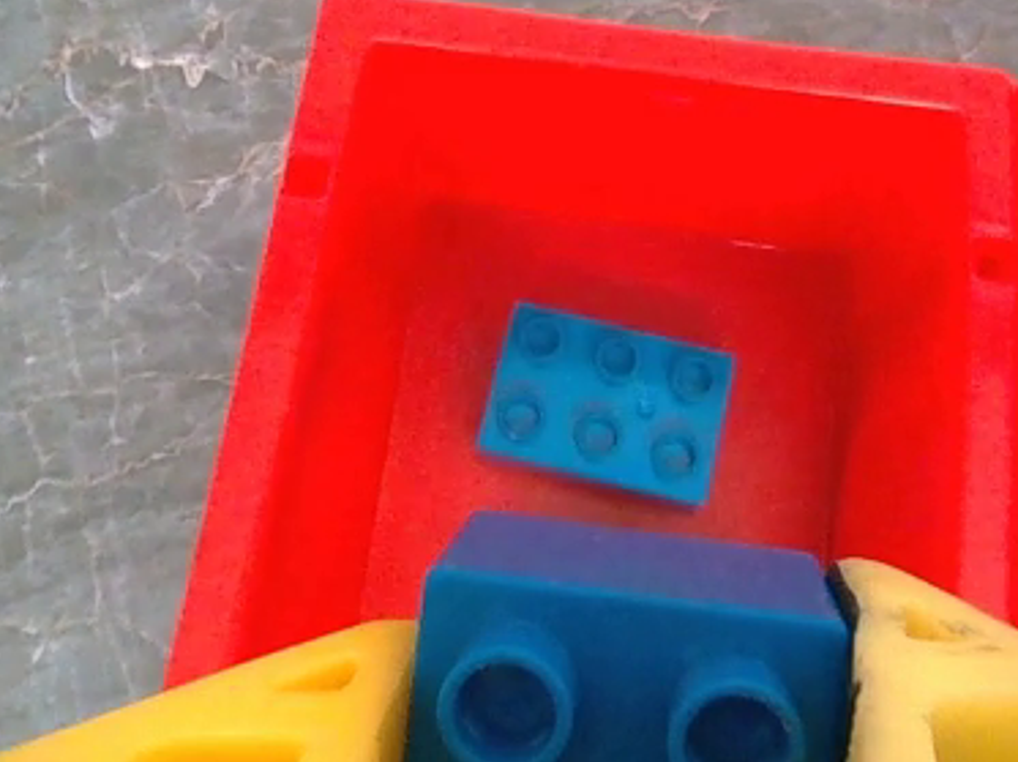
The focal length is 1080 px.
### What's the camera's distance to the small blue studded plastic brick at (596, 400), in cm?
Roughly 21.9 cm.

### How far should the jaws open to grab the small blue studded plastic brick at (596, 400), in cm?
It measures about 3.1 cm.

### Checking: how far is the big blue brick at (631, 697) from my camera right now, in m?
The depth is 0.078 m.

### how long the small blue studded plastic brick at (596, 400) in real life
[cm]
I'd put the small blue studded plastic brick at (596, 400) at 4.7 cm.

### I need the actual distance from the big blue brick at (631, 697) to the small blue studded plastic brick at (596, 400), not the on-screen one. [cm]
approx 14.1 cm

